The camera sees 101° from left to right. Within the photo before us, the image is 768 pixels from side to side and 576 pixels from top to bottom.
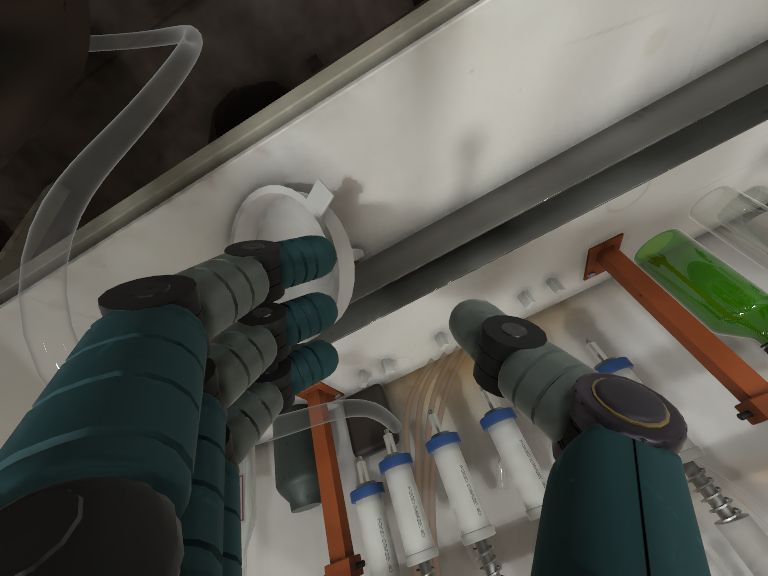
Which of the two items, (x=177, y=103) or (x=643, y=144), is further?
(x=177, y=103)

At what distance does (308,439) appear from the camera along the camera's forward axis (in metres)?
0.626

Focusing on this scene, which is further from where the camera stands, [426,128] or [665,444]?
[426,128]

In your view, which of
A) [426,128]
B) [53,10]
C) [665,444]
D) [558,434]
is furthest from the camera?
[53,10]

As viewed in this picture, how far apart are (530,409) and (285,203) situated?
27.2 cm

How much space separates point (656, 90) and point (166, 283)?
0.489 metres

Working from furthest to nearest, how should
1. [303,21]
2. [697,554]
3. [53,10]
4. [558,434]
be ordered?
[303,21] → [53,10] → [558,434] → [697,554]

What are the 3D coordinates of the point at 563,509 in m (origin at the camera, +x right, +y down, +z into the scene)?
(0.049, 0.060, 0.087)

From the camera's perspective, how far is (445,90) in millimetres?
284

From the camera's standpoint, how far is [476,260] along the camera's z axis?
41.2 centimetres

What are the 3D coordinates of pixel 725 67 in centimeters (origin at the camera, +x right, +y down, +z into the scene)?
(36.6, -23.6, 34.3)

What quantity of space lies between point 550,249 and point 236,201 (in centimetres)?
46.0

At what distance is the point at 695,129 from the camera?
0.383 m

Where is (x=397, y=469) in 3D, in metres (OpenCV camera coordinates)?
(0.020, 0.271, 0.478)

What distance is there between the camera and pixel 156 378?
0.243 ft

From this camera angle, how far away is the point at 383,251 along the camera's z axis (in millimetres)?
407

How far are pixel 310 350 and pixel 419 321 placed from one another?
1.235 feet

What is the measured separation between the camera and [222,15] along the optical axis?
0.858 meters

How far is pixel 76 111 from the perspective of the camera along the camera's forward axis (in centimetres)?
91.8

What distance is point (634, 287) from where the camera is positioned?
0.503 metres

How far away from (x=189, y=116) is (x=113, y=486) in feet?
4.092

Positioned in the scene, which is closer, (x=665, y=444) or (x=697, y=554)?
(x=697, y=554)

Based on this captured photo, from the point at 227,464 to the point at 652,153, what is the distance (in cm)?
52.5
